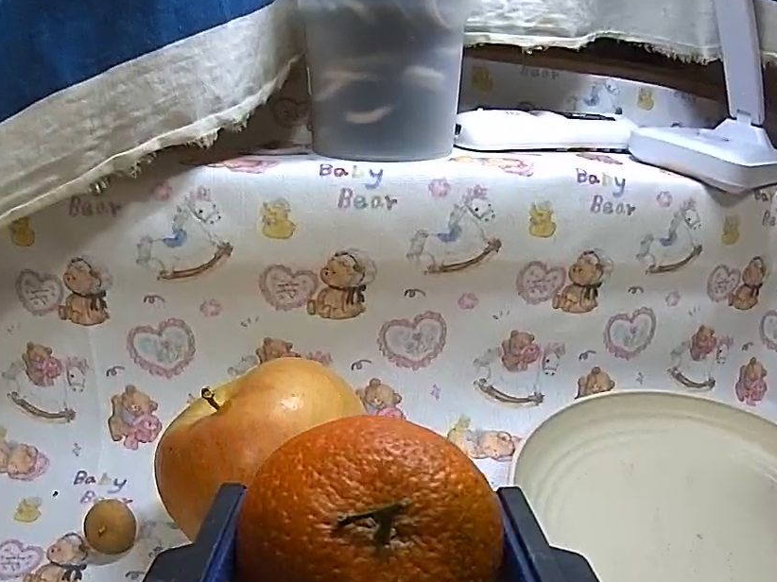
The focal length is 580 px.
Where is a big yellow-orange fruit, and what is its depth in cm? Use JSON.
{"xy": [370, 534], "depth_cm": 9.5}
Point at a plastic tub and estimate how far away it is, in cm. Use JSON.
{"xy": [386, 13], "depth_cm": 23.9}
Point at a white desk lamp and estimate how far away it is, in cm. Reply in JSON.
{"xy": [733, 154], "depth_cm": 27.8}
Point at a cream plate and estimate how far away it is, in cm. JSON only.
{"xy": [696, 508], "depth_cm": 24.8}
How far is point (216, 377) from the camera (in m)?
0.30
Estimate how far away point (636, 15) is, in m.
0.34
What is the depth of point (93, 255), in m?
0.26
